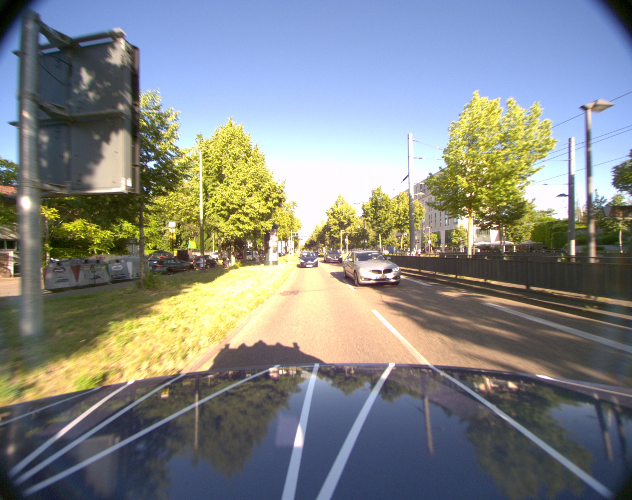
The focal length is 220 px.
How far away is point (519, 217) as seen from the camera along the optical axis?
18264 mm

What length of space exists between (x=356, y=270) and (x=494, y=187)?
586 centimetres

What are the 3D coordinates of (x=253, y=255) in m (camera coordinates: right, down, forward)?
(-11.22, 0.54, 39.18)

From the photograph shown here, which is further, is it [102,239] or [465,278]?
[102,239]

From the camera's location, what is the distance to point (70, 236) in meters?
20.3

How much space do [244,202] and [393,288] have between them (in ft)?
38.1

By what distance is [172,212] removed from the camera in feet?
82.4

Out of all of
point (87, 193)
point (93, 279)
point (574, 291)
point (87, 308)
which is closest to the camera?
point (87, 193)

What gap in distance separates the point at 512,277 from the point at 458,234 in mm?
40053

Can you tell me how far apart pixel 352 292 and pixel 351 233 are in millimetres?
63776

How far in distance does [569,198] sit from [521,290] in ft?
48.8

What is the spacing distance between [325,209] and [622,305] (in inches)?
1395

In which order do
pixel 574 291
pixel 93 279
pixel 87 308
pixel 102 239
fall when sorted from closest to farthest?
pixel 574 291 → pixel 87 308 → pixel 93 279 → pixel 102 239

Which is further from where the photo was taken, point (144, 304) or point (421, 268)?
point (421, 268)

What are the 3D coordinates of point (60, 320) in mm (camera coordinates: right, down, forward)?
(-5798, 1540, 5006)

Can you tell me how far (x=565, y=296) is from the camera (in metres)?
5.44

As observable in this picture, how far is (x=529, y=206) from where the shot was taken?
18.6m

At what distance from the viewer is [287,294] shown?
9.21 m

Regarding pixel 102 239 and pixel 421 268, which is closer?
pixel 421 268

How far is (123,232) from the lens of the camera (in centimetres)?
2774

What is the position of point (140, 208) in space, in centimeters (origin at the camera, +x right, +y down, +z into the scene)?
(-623, -155, 780)

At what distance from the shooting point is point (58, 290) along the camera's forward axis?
999 cm

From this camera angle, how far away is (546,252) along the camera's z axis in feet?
55.8
